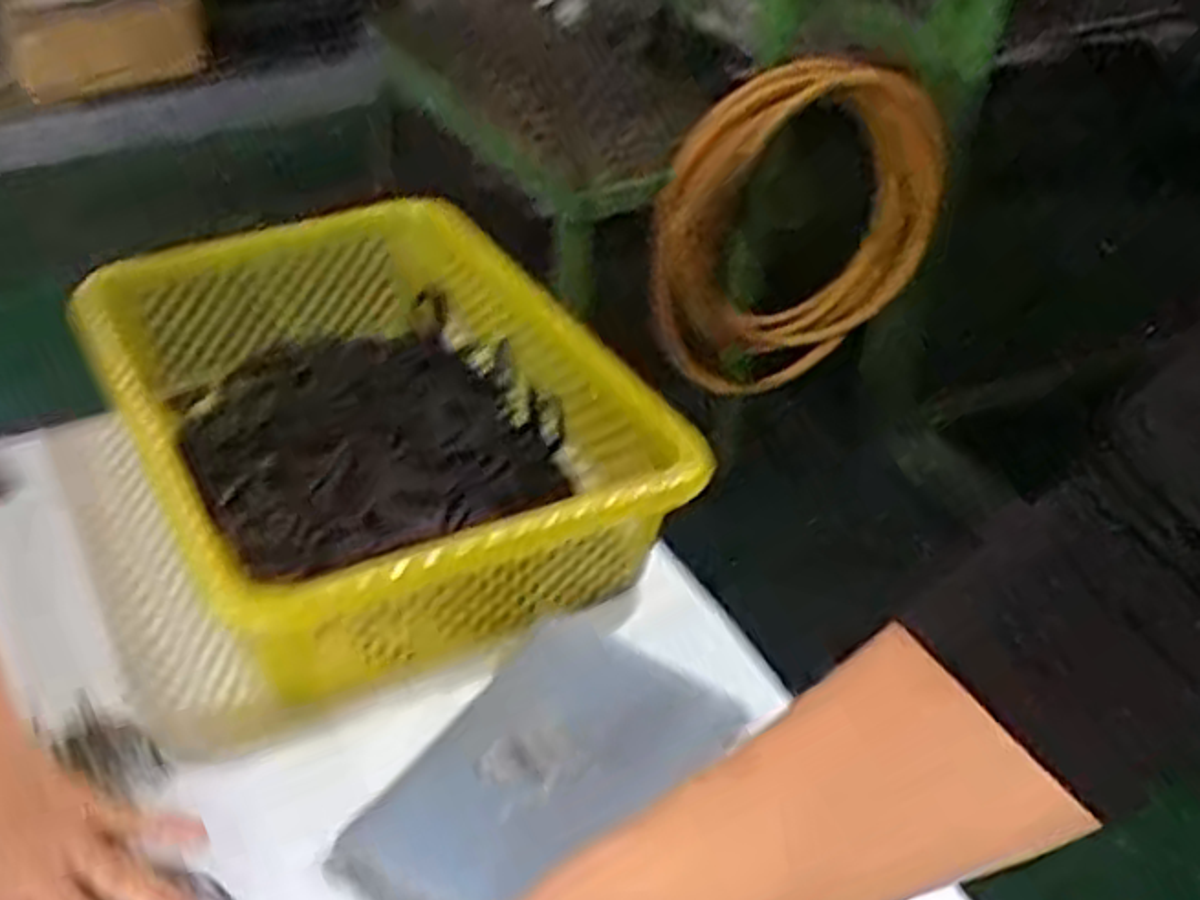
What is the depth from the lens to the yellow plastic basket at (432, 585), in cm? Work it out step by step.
Edges: (195, 589), (657, 392)
True size across the line of sight: about 29.1 cm
Size in the image = sqrt((657 - 195)^2 + (589 - 392)^2) = 502 px
Focal length: about 1150 px
Depth = focal length * true size / size in the image = 1150 * 29.1 / 502 = 66.7 cm
